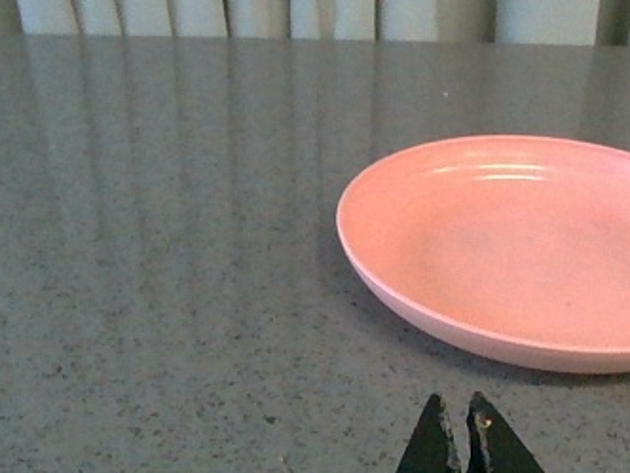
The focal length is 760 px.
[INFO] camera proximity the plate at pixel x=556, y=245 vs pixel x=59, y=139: plate at pixel x=556, y=245
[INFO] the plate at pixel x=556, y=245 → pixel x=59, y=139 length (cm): 33
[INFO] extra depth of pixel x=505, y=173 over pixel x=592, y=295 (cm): 10
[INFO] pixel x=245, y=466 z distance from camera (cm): 24
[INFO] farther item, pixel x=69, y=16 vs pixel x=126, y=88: pixel x=69, y=16
